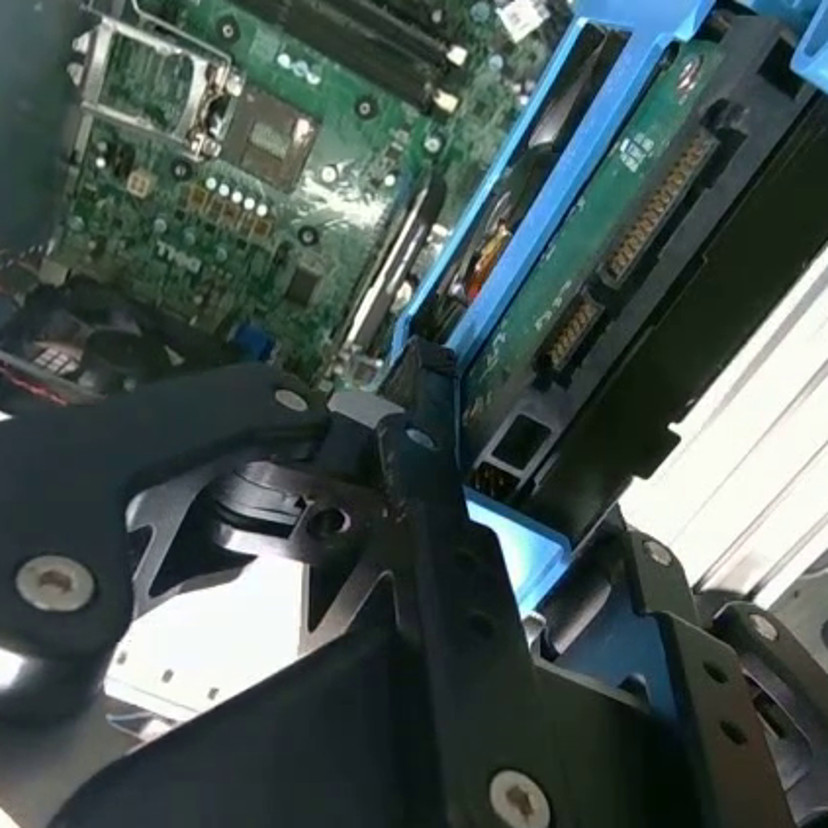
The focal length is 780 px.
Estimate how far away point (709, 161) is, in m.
0.106
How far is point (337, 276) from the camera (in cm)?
44.3
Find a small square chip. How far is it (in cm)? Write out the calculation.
Location: (269, 141)
Opposite edges: (231, 122), (308, 156)
Size in pixels = sqrt((308 - 231)**2 + (156 - 122)**2) = 84 px
Physical size ~ 4.2 cm
Distance = focal length * physical size / size in pixels = 780 * 4.2 / 84 = 39.0 cm
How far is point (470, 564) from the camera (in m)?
0.090
